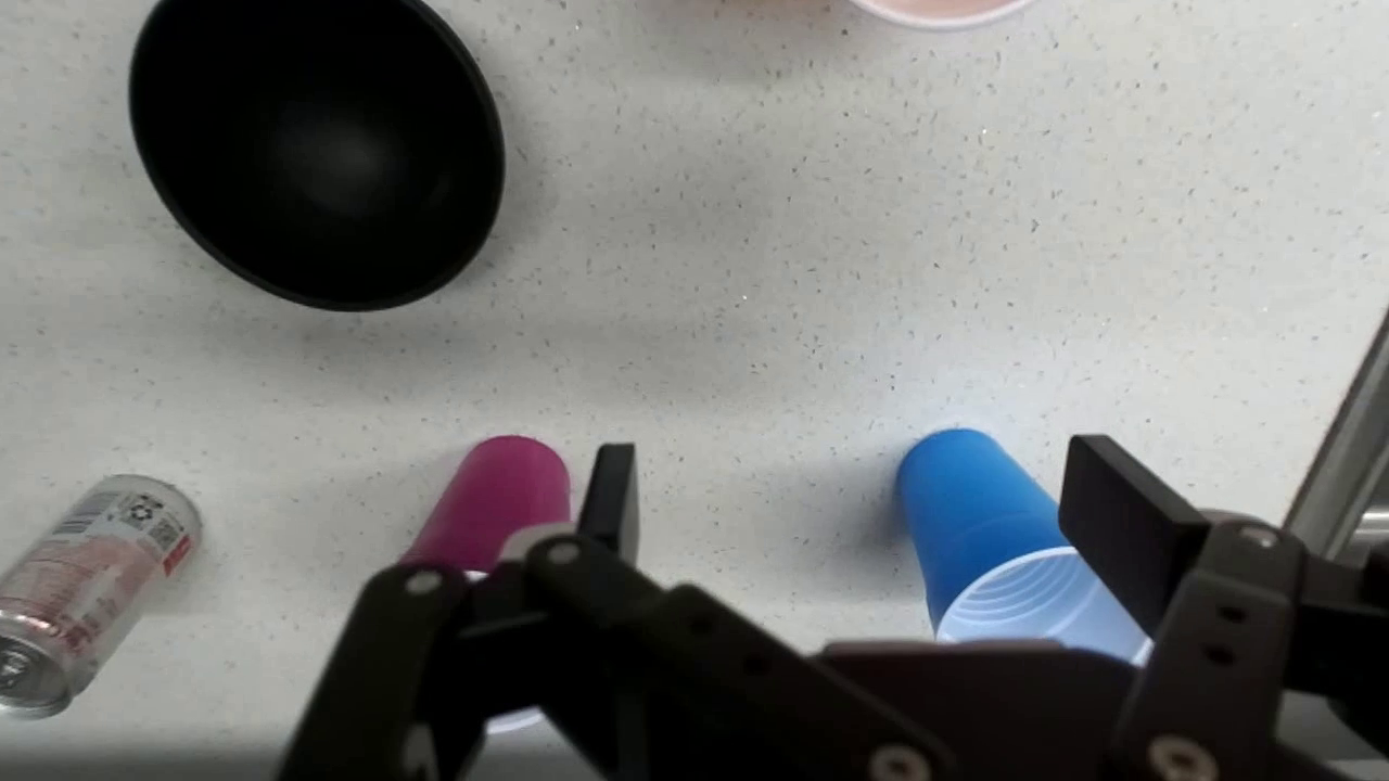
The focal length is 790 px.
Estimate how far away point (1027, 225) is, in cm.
36.1
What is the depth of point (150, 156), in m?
0.27
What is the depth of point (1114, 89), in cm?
33.4
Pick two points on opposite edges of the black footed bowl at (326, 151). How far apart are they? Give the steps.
Physical size ~ 12.3 cm
Edge pixels: (140, 156), (505, 156)
Size in the image = 505 - 140 = 365 px
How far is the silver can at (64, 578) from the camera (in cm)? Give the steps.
Physical size ~ 5.5 cm
Edge pixels: (29, 549), (129, 632)
Size in the image = sqrt((129 - 29)**2 + (632 - 549)**2) = 130 px
Depth = focal length * physical size / size in the image = 790 * 5.5 / 130 = 33.4 cm
